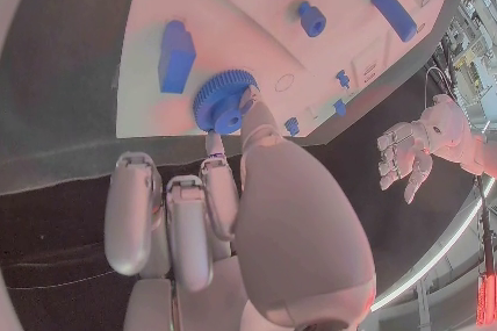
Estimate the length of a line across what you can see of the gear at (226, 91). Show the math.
Actual size ≈ 5.2 cm
Opposite edges: (209, 131), (236, 69)
Apparent size = sqrt((236 - 209)^2 + (131 - 69)^2) = 68 px
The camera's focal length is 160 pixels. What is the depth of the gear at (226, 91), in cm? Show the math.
Depth = focal length * actual size / apparent size = 160 * 5.2 / 68 = 12.2 cm
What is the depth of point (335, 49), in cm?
13.2
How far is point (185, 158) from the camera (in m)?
0.199
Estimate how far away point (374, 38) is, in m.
0.144
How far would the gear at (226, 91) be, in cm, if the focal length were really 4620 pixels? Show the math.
Depth = focal length * actual size / apparent size = 4620 * 5.2 / 68 = 353.3 cm
